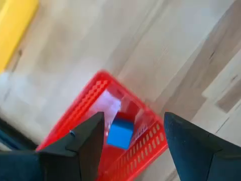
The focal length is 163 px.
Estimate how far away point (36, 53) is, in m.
0.245
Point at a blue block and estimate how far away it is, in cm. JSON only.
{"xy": [121, 133], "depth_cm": 21.5}
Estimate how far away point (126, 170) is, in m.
0.216
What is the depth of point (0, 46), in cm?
20.8
